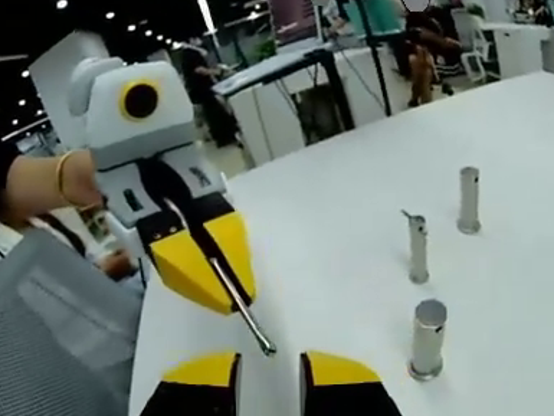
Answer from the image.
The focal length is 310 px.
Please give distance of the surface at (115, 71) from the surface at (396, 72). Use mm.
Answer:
Best guess: 2373 mm.
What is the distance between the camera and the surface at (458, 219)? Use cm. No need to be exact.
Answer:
Roughly 28 cm.
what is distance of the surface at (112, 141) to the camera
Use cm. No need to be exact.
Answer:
Depth: 17 cm.
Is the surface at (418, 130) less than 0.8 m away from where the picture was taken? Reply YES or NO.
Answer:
YES.
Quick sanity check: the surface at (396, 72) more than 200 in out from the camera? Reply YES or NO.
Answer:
NO.
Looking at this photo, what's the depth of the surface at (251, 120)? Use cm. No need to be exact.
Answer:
Its depth is about 202 cm.
